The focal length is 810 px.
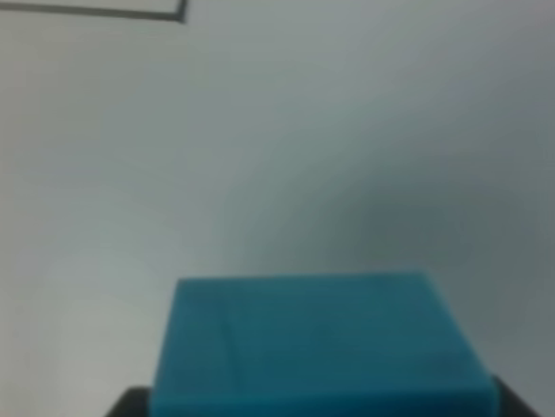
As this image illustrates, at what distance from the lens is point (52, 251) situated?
245 mm

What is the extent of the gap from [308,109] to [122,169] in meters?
0.059

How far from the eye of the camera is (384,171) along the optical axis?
9.53 inches

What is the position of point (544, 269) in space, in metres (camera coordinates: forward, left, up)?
(0.239, -0.078, -0.018)

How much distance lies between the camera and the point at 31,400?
24.4 cm

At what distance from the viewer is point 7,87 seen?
0.247 m

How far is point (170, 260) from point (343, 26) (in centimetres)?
8.7

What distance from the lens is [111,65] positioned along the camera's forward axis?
246mm

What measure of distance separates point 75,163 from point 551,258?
14.3 cm

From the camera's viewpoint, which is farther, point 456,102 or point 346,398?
point 456,102

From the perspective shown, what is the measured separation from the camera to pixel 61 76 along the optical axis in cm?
24.7

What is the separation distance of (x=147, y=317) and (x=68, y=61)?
0.263ft

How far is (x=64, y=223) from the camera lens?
0.245 meters

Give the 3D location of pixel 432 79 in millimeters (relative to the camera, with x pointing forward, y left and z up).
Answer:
(243, -46, 38)

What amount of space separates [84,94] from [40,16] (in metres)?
0.027

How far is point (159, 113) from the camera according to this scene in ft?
0.805

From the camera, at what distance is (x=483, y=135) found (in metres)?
0.241

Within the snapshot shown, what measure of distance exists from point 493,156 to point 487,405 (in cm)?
14.9

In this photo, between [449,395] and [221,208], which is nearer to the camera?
[449,395]

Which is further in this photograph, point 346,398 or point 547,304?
point 547,304

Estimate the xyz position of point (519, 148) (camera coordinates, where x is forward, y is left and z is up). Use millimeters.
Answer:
(241, -71, 17)
